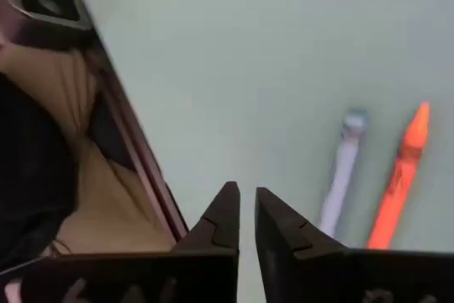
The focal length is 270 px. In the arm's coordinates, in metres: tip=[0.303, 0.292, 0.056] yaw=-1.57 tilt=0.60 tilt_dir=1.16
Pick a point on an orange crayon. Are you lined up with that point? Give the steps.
Orange crayon: at (397, 178)
Spot straight below the gripper: (293, 175)
Gap right in the picture ≈ 0.051 m
Gap up in the picture ≈ 0.004 m
Picture right, in the arm's axes = (cos(yaw), sin(yaw)) = (cos(-1.57), sin(-1.57)) = (0.001, -1.000)
Picture up, in the arm's axes = (-sin(yaw), cos(yaw)) = (1.000, 0.001)
Move = gap right × picture right + gap up × picture up = 0.051 × (0.001, -1.000) + 0.004 × (1.000, 0.001) = (0.004, -0.051) m
New position = tip + move = (0.303, 0.292) + (0.004, -0.051) = (0.307, 0.241) m
Length of the move = √(0.004² + (-0.051)²) = 0.051 m
Lined up (within 0.02 m)? 0.051 ≥ 0.02, so no
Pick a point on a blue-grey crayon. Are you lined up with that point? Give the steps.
Blue-grey crayon: at (339, 175)
Spot straight below the gripper: (293, 175)
Gap right in the picture ≈ 0.025 m
Gap up in the picture ≈ 0.002 m
Picture right, in the arm's axes = (cos(yaw), sin(yaw)) = (cos(-1.57), sin(-1.57)) = (0.001, -1.000)
Picture up, in the arm's axes = (-sin(yaw), cos(yaw)) = (1.000, 0.001)
Move = gap right × picture right + gap up × picture up = 0.025 × (0.001, -1.000) + 0.002 × (1.000, 0.001) = (0.002, -0.025) m
New position = tip + move = (0.303, 0.292) + (0.002, -0.025) = (0.305, 0.267) m
Length of the move = √(0.002² + (-0.025)²) = 0.025 m
Lined up (within 0.02 m)? 0.025 ≥ 0.02, so no
